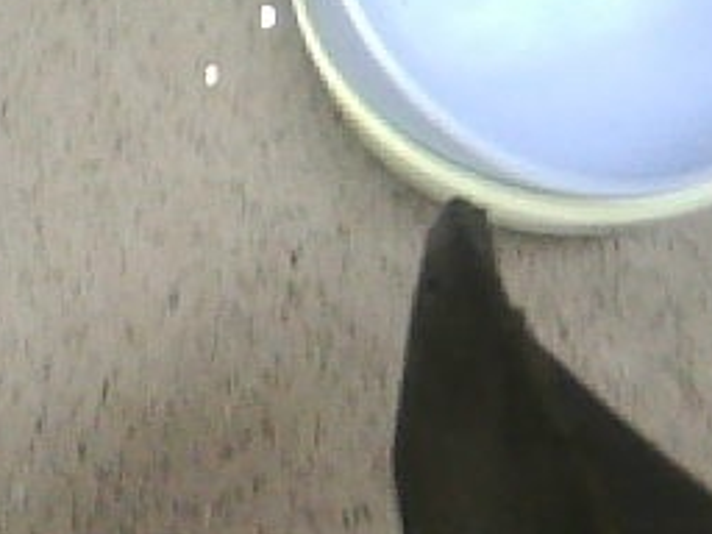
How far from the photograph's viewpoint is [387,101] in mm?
289

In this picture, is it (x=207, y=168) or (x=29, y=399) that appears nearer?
(x=29, y=399)

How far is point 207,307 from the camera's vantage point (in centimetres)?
34.9

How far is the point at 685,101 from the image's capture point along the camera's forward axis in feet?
1.118

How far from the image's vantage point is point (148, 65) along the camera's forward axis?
36.9 centimetres

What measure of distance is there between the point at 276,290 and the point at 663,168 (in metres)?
0.100

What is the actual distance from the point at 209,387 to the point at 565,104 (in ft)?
0.375

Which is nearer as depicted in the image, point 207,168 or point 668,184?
point 668,184

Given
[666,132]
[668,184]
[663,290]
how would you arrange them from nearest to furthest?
1. [668,184]
2. [666,132]
3. [663,290]

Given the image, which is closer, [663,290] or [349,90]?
[349,90]

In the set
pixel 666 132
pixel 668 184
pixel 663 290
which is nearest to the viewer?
pixel 668 184

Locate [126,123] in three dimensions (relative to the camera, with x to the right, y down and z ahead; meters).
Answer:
(-0.062, -0.038, 0.363)

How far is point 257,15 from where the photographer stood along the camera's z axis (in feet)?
1.235

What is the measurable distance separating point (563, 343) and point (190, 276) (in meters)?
0.094

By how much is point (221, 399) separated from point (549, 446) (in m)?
0.248

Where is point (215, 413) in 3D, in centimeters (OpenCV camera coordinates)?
(-3.5, 3.5, 34.0)

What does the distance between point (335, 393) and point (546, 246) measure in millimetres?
67

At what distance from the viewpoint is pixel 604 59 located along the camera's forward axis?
14.21 inches

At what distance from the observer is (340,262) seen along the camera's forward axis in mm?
355

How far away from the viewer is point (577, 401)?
101 mm

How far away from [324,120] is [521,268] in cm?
6.4

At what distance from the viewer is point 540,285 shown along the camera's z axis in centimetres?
35.6

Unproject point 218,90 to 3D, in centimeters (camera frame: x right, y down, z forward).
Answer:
(-3.7, -4.8, 36.8)
